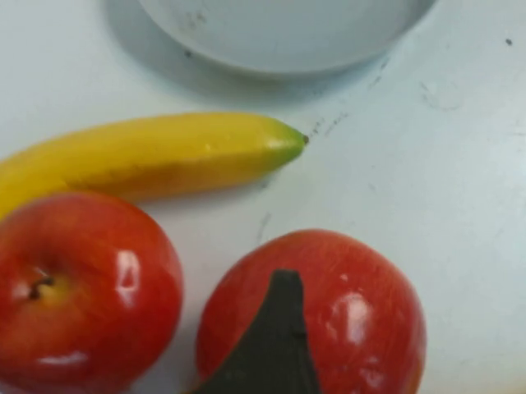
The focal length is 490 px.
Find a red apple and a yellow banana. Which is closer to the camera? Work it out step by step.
Red apple: pixel (329, 316), depth ≈ 14.6 cm
Yellow banana: pixel (157, 157), depth ≈ 22.1 cm
Comparison: 14.6 < 22.1
Answer: red apple
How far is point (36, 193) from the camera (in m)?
0.213
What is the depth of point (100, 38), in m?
0.293
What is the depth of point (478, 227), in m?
0.241
